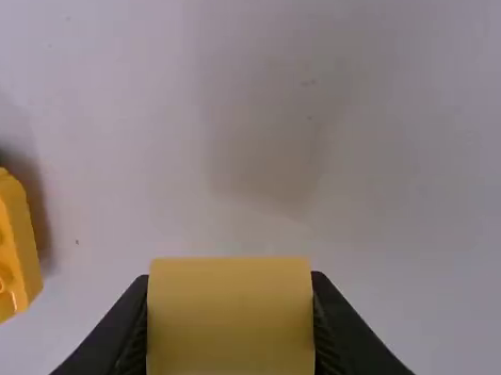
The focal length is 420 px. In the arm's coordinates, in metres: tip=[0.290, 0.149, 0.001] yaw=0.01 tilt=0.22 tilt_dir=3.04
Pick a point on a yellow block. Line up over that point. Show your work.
Yellow block: pixel (230, 325)
Where the gripper would land: (236, 297)
Gap right in the picture ≈ 0.002 m
Gap up in the picture ≈ 0.010 m, after correcting for the viewing angle (in raw pixels, the point is below the landing spot)
Picture right, in the arm's axes = (cos(yaw), sin(yaw)) = (cos(0.01), sin(0.01)) = (1.000, 0.010)
Picture up, in the arm's axes = (-sin(yaw), cos(yaw)) = (-0.010, 1.000)
Move = gap right · picture right + gap up · picture up = 0.002 · (1.000, 0.010) + 0.010 · (-0.010, 1.000) = (0.002, 0.010) m
Goal = tip + move = (0.290, 0.149) + (0.002, 0.010) = (0.292, 0.159) m
Distance to move = √(0.002² + 0.010²) = 0.010 m
Lined up to begin with (within 0.02 m)? 0.010 < 0.02, so yes
